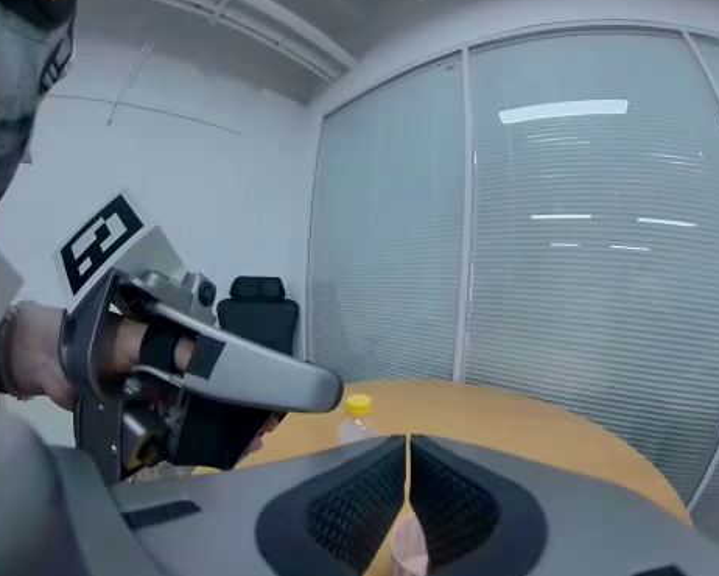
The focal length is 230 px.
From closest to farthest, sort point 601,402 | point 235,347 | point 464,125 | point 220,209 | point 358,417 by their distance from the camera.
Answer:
point 235,347 → point 358,417 → point 601,402 → point 464,125 → point 220,209

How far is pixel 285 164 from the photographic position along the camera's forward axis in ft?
5.822

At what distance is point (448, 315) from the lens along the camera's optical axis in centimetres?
91.6

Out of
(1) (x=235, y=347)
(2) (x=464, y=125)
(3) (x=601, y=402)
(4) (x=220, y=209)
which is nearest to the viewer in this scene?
(1) (x=235, y=347)

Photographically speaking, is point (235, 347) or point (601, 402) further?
point (601, 402)

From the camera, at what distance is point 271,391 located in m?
0.106

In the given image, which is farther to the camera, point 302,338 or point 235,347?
point 302,338

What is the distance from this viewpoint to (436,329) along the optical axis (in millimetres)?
952

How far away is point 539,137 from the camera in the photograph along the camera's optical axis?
0.674m

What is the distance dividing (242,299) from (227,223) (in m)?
0.519

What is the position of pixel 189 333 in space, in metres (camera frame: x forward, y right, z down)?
(0.102, -0.081, 0.019)

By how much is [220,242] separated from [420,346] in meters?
1.421

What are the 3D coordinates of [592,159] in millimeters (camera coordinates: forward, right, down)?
(539, 783, -492)

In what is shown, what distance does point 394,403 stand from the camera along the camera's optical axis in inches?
26.37

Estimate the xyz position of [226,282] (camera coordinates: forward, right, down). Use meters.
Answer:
(1.535, -0.895, -0.049)

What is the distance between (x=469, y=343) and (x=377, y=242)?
68.0 centimetres

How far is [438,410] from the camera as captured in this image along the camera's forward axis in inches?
24.29

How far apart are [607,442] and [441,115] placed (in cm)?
142.0

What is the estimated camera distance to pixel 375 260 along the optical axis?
1218 millimetres

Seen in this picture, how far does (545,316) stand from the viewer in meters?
0.656

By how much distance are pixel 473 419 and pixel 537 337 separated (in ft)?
1.294

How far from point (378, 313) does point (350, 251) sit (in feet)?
1.333

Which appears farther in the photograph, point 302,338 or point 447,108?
point 302,338
